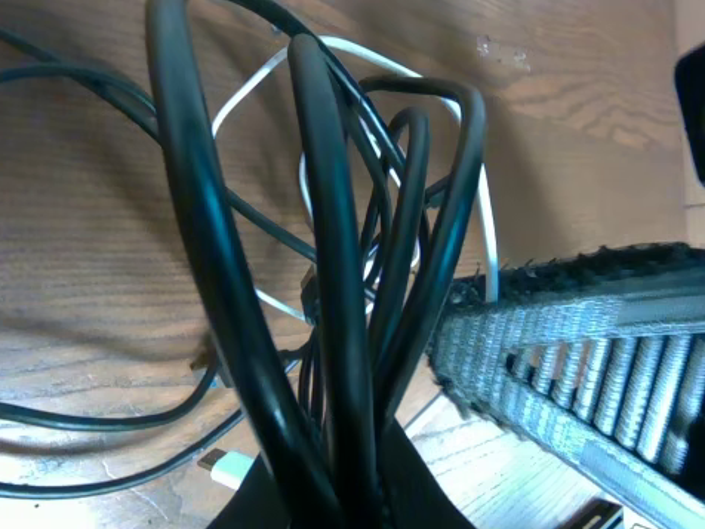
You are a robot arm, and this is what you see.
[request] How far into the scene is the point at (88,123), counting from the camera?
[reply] 19.2 centimetres.
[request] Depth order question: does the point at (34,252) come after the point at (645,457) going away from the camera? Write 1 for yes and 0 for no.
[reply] 1
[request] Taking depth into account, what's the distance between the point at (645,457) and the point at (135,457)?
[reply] 18.8 centimetres.
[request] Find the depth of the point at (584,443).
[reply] 10.6 centimetres.
